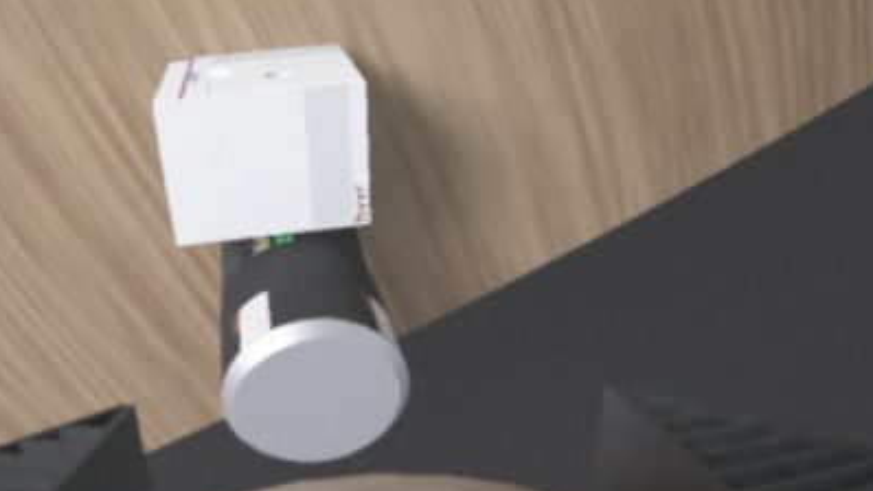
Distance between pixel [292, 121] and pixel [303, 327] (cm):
7
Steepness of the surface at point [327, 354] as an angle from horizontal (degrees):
0
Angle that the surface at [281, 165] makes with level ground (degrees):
0
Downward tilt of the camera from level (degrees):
56
